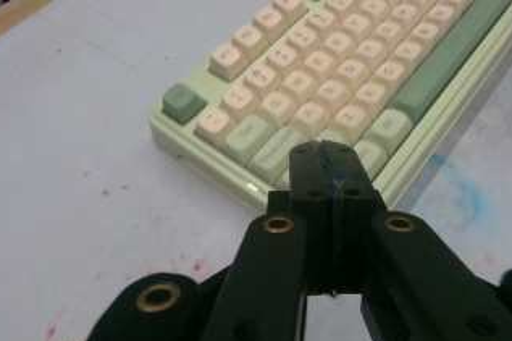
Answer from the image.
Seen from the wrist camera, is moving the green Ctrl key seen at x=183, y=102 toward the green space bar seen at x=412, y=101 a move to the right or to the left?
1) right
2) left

1) right

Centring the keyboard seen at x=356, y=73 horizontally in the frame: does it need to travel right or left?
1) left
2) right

1) left

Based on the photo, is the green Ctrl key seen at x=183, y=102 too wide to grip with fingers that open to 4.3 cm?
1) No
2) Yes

1) No

